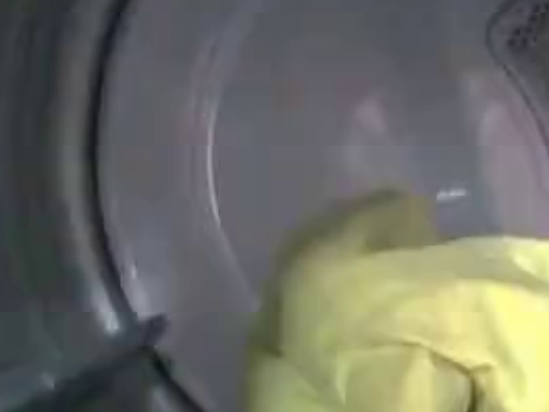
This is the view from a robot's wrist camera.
Q1. From where the camera stands, is the spot at pixel [36, 358] or the spot at pixel [202, 363] closer?
A1. spot at pixel [36, 358]

Q2. Compute the norm of the vector from the spot at pixel [263, 111] to the spot at pixel [202, 363]. In inches, please.
A2. 9.1

Q3. Find the depth of the spot at pixel [38, 336]. In inches, please.
A3. 21.0

